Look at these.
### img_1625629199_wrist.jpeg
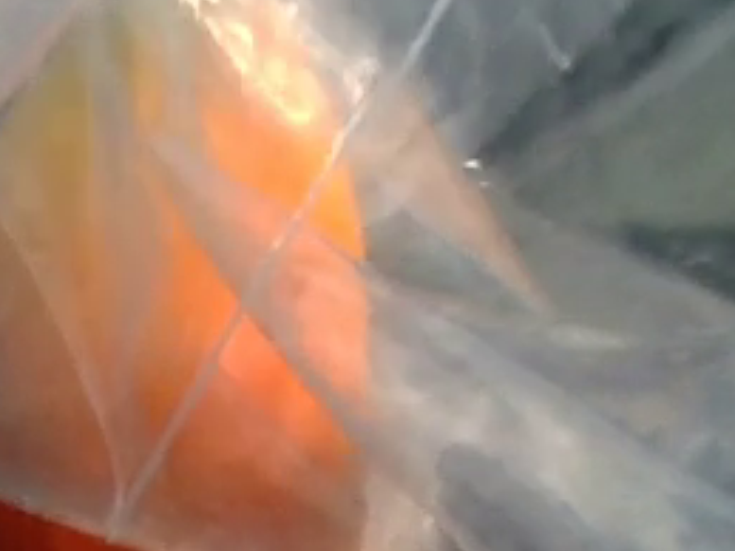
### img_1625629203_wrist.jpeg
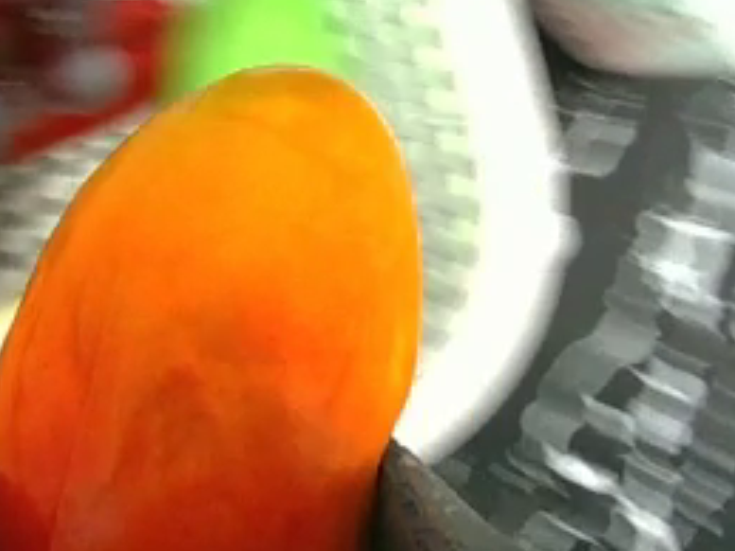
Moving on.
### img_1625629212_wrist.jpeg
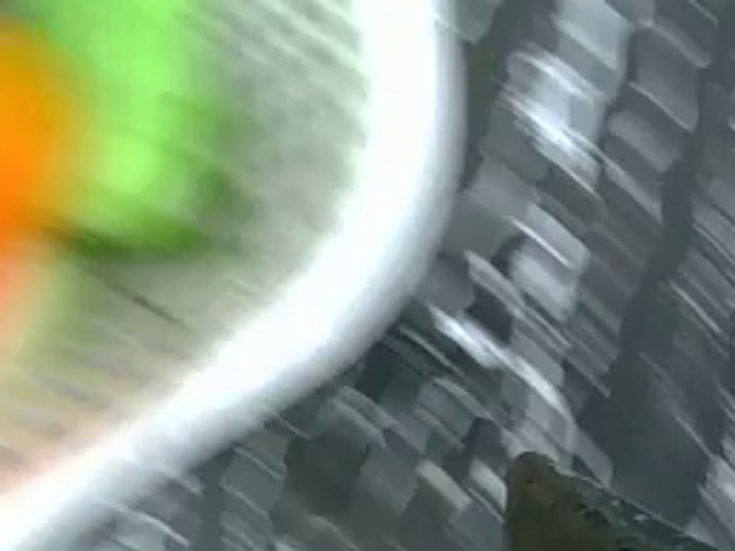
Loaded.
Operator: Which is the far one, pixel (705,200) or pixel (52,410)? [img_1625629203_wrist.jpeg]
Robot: pixel (705,200)
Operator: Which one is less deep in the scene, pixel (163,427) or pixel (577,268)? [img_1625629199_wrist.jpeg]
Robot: pixel (163,427)
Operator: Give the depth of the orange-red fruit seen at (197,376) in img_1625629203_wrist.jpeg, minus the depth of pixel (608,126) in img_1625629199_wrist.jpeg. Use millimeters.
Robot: -55 mm
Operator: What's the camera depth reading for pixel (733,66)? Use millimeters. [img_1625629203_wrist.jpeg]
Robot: 342 mm
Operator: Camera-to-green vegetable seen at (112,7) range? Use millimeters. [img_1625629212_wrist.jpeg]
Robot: 234 mm
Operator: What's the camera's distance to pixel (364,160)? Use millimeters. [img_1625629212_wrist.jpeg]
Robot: 265 mm
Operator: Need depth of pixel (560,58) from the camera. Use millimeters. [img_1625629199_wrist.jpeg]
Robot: 270 mm
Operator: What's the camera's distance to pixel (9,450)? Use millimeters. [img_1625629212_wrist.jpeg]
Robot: 222 mm
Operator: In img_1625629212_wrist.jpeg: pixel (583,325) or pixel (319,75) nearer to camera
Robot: pixel (319,75)
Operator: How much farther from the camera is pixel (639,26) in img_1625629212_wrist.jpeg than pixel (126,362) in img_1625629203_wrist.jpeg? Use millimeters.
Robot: 289 mm
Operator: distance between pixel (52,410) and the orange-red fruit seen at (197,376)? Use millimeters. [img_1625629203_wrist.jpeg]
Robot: 17 mm
